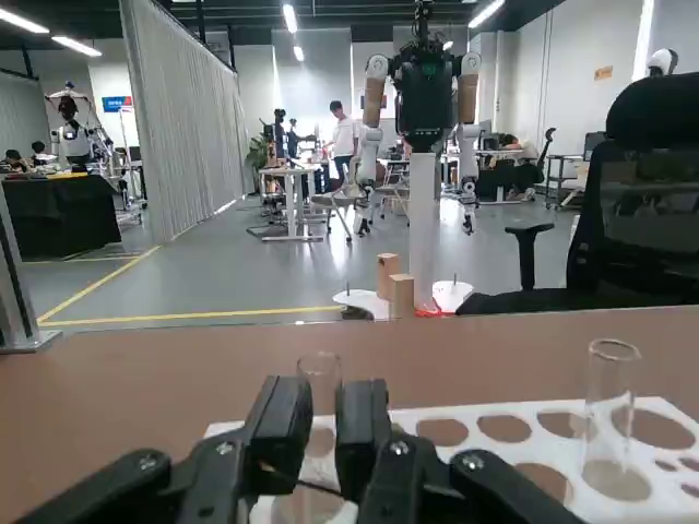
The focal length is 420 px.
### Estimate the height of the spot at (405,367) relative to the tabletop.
0.0 centimeters

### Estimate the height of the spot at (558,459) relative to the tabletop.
10.0 centimeters

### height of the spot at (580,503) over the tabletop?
10.0 centimeters

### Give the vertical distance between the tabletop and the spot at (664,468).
10.0 centimeters

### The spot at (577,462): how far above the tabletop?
10.1 centimeters

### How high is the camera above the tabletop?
22.5 centimeters

